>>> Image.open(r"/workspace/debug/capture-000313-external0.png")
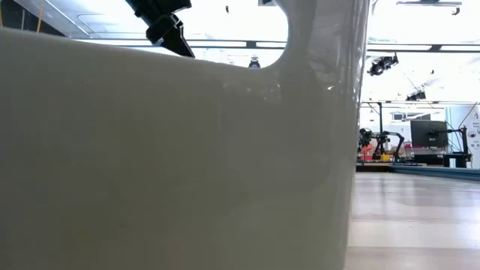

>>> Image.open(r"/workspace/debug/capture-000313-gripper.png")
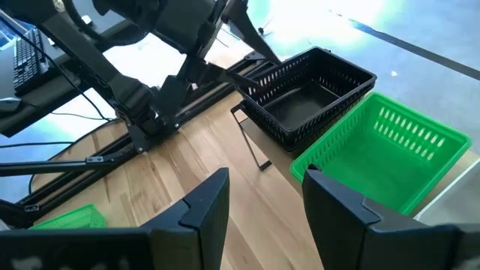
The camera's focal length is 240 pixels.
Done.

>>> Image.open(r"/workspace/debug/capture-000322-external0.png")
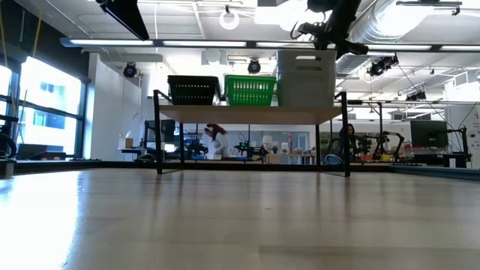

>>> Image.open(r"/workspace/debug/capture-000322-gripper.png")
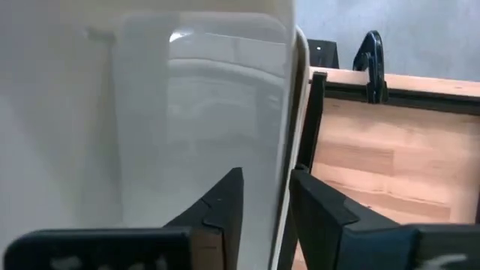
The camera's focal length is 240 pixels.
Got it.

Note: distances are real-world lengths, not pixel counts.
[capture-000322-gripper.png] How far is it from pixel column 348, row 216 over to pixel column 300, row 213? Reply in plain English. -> About 0.027 m apart.
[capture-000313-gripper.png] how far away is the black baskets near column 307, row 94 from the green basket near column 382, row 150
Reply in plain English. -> Roughly 0.146 m in a straight line.
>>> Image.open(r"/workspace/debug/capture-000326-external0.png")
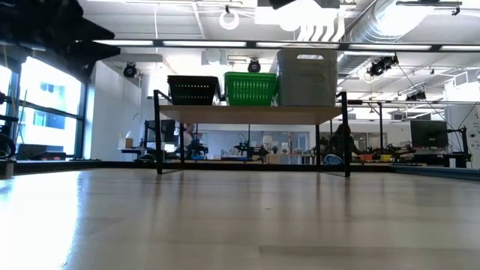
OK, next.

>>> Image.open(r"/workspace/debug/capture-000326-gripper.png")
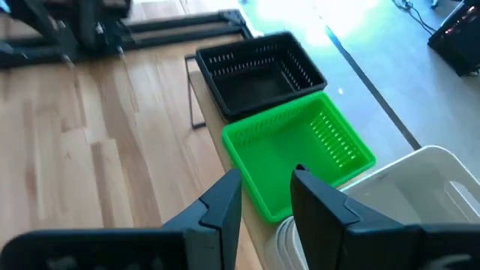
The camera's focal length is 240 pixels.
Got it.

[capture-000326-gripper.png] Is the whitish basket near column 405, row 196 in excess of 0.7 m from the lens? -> no
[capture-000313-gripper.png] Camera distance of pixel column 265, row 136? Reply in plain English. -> Maybe 0.383 m.
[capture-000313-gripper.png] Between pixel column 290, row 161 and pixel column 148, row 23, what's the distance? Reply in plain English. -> 0.243 m
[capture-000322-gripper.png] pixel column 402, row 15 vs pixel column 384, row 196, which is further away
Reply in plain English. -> The farther one is pixel column 402, row 15.
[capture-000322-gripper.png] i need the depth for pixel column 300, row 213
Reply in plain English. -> It's 0.089 m away.
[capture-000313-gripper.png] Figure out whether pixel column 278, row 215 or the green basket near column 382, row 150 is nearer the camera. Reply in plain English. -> Going with the green basket near column 382, row 150.
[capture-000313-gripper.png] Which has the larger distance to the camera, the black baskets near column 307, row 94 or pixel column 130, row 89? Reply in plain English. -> I think pixel column 130, row 89.
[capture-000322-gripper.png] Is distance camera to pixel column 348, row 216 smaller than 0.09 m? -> yes
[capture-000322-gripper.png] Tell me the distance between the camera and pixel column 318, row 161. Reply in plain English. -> It's 0.364 m away.
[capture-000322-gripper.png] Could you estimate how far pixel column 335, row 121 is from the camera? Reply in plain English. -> Pixel column 335, row 121 sits about 0.361 m away.
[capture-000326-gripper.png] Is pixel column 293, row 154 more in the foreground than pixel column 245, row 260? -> yes
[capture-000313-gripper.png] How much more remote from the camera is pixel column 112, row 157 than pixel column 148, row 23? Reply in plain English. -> 0.362 m behind.
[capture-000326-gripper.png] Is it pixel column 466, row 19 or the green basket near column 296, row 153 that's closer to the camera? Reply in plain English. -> The green basket near column 296, row 153 is nearer.
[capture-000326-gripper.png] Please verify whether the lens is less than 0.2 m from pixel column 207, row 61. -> no
